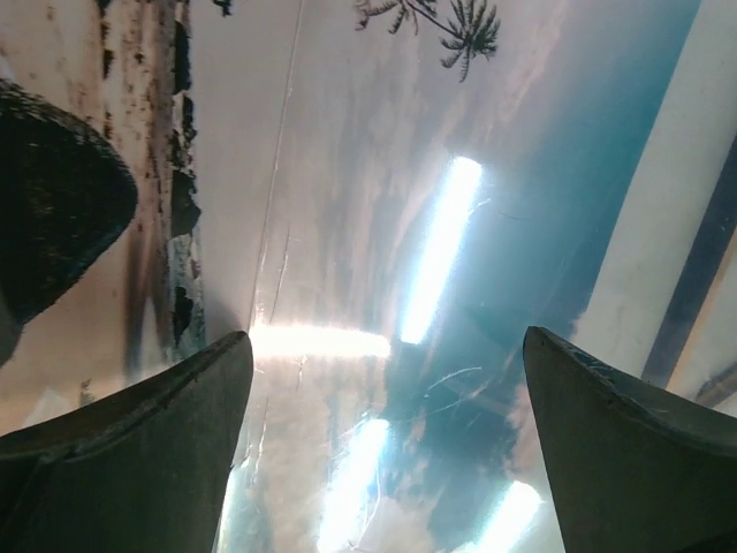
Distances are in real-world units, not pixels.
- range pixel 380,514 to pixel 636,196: 8 in.
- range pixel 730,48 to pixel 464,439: 9 in.
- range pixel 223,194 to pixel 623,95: 6 in.
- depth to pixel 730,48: 9 in.
